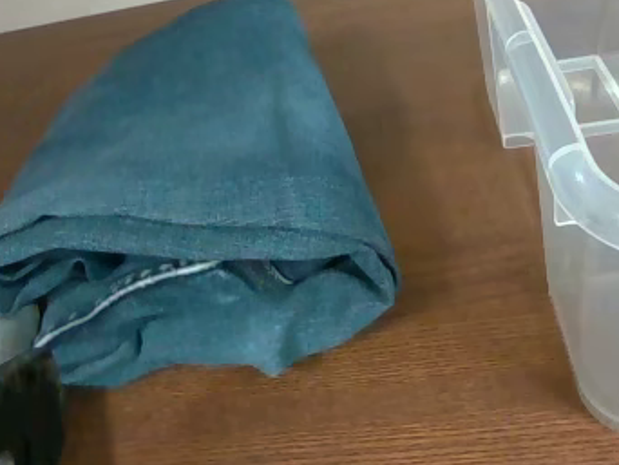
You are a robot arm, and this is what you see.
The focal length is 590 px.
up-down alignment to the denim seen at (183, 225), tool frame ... down by 5.8 cm
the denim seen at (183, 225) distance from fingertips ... 16.9 cm
